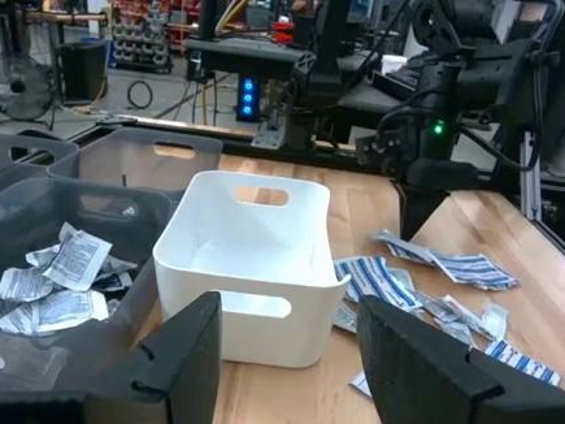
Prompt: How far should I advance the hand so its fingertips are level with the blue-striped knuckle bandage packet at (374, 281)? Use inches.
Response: 11

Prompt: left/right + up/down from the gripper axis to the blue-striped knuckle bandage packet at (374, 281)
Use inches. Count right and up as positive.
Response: (4, -5)

